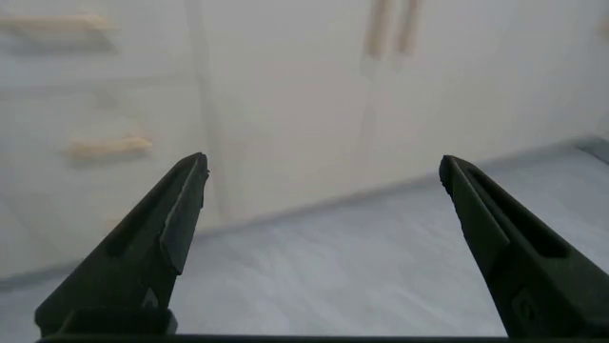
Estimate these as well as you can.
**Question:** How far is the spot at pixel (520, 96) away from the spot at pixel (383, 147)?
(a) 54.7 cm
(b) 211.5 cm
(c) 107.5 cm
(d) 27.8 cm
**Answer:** a

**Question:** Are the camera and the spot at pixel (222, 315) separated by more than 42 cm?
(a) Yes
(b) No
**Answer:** a

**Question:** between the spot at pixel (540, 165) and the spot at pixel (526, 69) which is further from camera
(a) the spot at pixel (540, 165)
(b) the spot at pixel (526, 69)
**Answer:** a

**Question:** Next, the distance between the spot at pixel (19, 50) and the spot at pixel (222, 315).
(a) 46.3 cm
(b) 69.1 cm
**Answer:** b

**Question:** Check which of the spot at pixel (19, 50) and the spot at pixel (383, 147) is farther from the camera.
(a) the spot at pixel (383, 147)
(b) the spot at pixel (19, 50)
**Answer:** a

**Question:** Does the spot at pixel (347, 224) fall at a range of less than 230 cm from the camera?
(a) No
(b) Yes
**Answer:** b

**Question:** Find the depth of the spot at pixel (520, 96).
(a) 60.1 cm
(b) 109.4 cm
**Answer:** b

